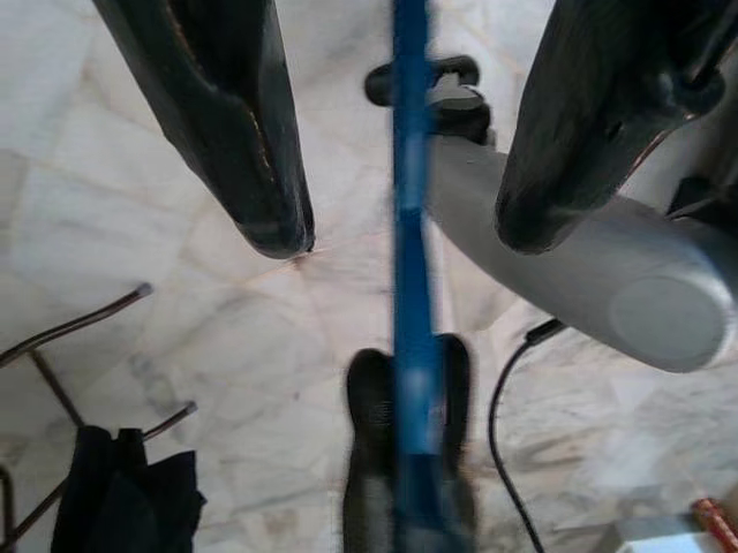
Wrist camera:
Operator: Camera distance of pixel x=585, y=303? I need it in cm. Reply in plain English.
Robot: I'd say 27.5 centimeters.
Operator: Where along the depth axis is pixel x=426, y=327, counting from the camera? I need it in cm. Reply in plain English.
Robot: 9.1 centimeters or so.
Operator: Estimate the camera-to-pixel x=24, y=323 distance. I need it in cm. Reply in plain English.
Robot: Its depth is about 95.5 centimeters.
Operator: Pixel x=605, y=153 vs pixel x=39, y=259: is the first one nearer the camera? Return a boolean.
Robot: True
